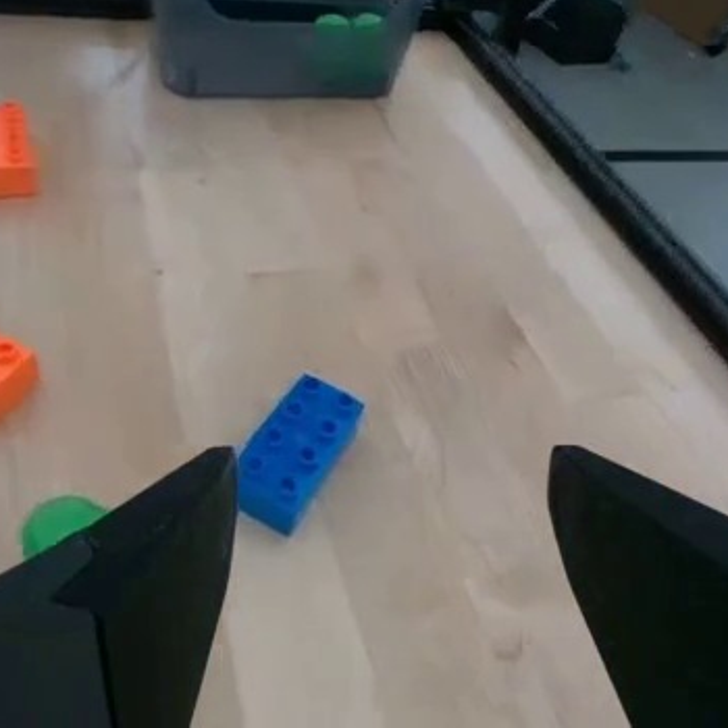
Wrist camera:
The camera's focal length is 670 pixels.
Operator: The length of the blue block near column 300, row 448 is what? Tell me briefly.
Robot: I'd guess 64 millimeters.
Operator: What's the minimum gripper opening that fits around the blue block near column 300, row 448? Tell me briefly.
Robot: Looks like 32 millimeters.
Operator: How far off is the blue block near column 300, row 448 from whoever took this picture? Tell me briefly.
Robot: 262 millimeters, roughly.
